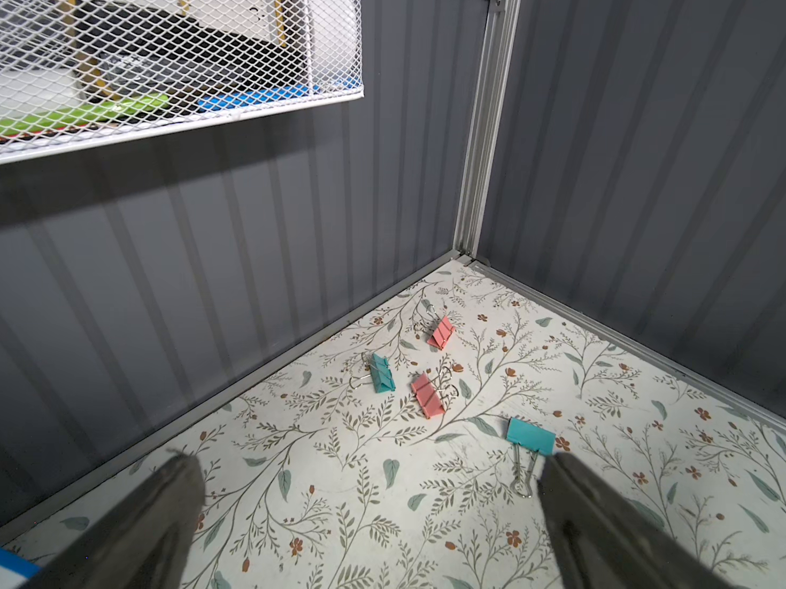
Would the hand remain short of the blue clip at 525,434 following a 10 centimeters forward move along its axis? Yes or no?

yes

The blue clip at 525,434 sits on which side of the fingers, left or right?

right

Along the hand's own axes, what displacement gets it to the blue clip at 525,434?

right: 19.2 centimeters, down: 27.6 centimeters and forward: 24.0 centimeters

